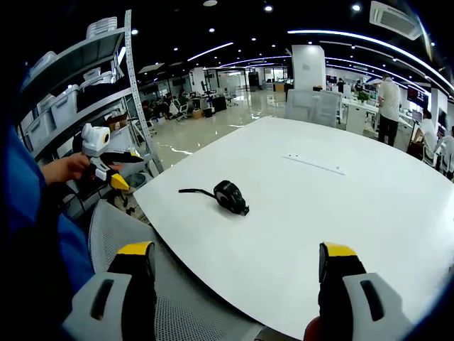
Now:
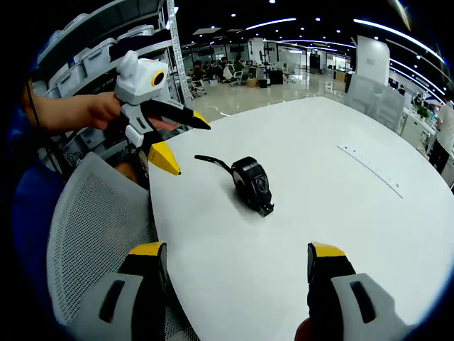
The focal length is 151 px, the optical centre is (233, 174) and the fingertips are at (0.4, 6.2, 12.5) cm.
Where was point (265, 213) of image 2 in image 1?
[244, 213]
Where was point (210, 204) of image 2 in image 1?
[205, 219]
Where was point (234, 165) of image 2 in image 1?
[216, 188]
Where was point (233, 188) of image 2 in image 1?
[216, 204]
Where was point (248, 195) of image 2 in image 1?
[231, 204]
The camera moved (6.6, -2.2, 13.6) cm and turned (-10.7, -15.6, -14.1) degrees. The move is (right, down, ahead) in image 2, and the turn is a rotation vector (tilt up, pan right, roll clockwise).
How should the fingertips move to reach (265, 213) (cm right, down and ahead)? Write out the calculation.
Same point in image 1: (244, 213)
Lens distortion: small
With the camera's turn undone = (244, 213) rotated by (10.7, 15.6, 14.1) degrees = (279, 192)
Disparity in y = 192 - 213 = -21 px
Pixels from centre = 192 - 174 = 18 px
Depth = (focal length · move down - pixels from centre · move ahead) / disparity = (151 · (-2.2) - 18 · 13.6) / (-21) = (-332.2 - 244.8) / (-21) = -577 / (-21) = 27.5 cm
Right of the camera ≈ 6.1 cm
Down from the camera ≈ 7.5 cm
From the fingertips = (right, down, depth) - fingertips = (6.1, 7.5, 27.5) - (0.4, 6.2, 12.5) = (5.7, 1.3, 15.0) cm
Would the fingertips close on that exact spot? no
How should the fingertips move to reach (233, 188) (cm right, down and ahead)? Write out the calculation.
Same point in image 1: (216, 204)
Lens distortion: small
With the camera's turn undone = (216, 204) rotated by (10.7, 15.6, 14.1) degrees = (254, 176)
Disparity in x = 254 - 233 = 21 px
Pixels from centre = 254 - 233 = 21 px
Depth = (focal length · move right - pixels from centre · move ahead) / disparity = (151 · 6.6 - 21 · 13.6) / 21 = (996.6 - 285.6) / 21 = 711 / 21 = 33.9 cm
Right of the camera ≈ 0.0 cm
Down from the camera ≈ 3.3 cm
From the fingertips = (right, down, depth) - fingertips = (0.0, 3.3, 33.9) - (0.4, 6.2, 12.5) = (-0.4, -2.9, 21.4) cm
Would the fingertips close on that exact spot? no
